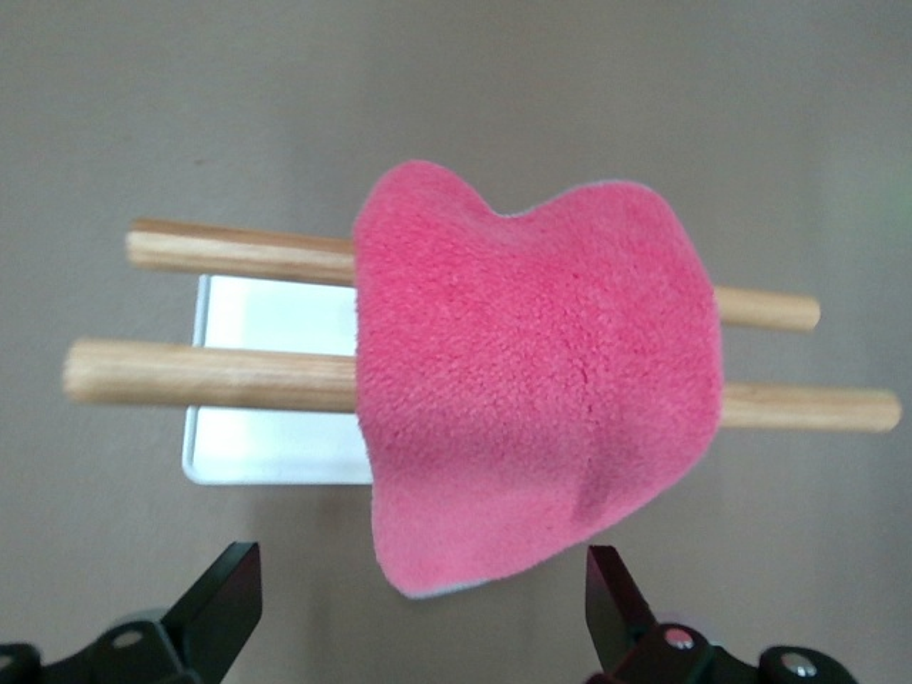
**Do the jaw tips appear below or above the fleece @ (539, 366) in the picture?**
below

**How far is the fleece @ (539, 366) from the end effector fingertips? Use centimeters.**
about 7.2 centimeters

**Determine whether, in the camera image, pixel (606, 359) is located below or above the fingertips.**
above

